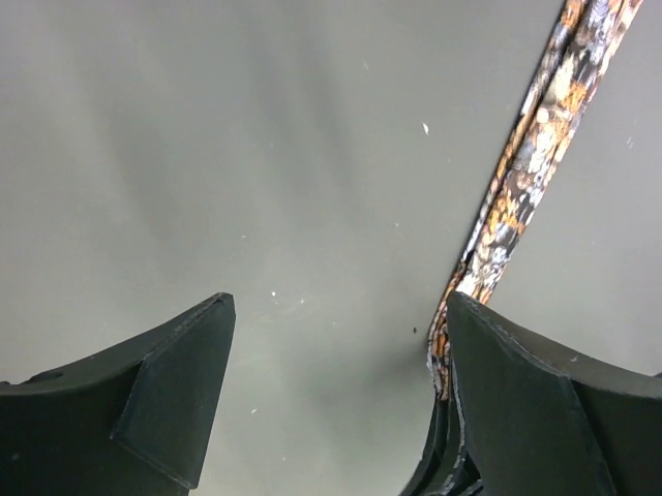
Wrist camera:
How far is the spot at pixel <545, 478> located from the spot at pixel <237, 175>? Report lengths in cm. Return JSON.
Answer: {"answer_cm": 22.8}
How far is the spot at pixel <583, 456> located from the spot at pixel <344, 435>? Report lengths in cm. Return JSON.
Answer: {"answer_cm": 29.1}
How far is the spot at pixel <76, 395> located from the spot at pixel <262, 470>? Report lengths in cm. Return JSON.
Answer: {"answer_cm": 29.8}
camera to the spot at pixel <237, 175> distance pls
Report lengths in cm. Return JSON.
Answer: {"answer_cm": 25.8}
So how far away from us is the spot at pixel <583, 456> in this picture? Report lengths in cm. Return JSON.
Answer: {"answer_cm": 6.4}
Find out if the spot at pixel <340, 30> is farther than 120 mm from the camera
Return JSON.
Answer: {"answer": true}
